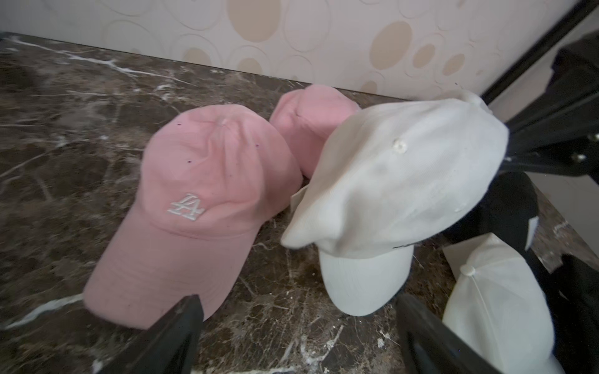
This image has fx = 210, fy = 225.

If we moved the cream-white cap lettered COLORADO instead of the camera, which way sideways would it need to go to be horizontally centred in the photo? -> left
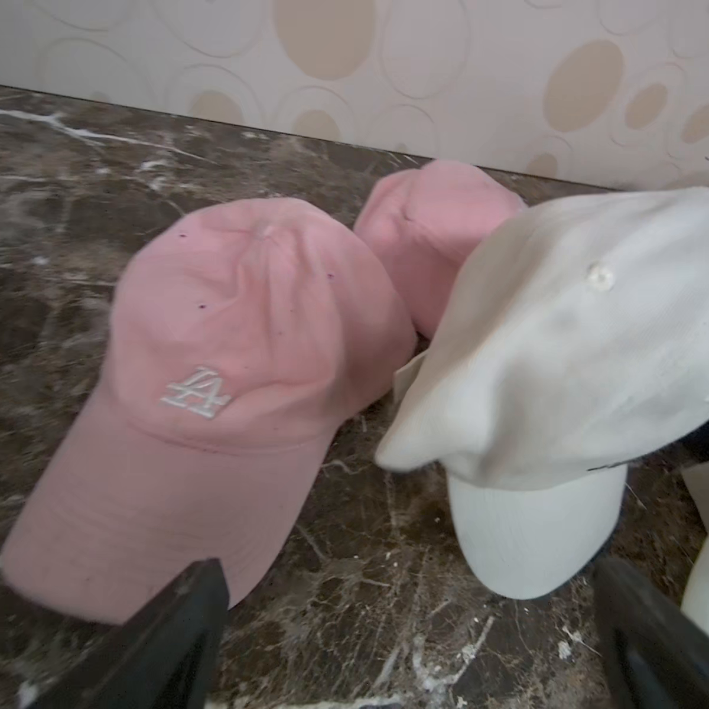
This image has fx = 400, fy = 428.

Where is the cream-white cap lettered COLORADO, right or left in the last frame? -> right
